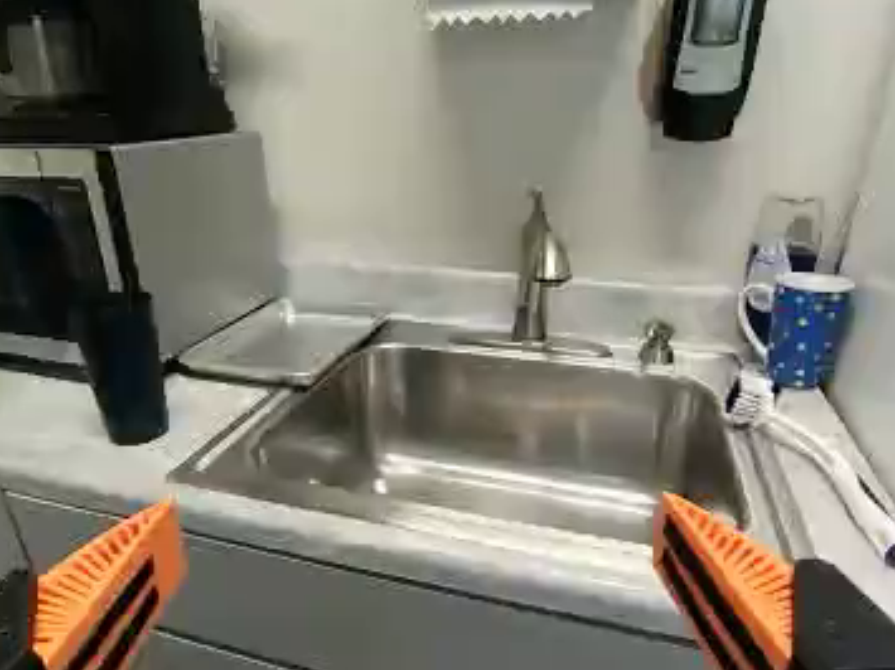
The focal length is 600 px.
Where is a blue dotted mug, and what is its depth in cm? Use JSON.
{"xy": [808, 308], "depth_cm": 76.3}
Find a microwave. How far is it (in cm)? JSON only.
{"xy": [56, 220], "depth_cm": 76.6}
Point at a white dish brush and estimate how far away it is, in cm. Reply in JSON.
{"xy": [752, 401], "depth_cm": 70.4}
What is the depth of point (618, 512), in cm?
90.2
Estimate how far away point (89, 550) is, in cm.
14.8
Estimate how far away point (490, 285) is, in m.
1.051
